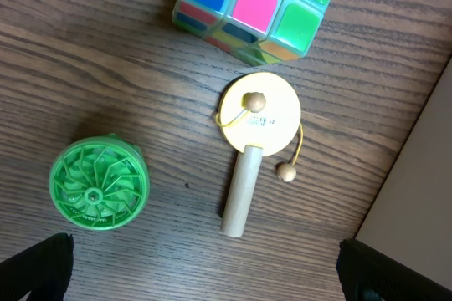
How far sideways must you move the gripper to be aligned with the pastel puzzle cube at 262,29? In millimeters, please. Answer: That's 22mm right.
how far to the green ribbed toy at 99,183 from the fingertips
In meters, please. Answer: roughly 0.073m
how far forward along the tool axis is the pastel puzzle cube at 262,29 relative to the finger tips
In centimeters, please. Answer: The pastel puzzle cube at 262,29 is 4.3cm ahead.
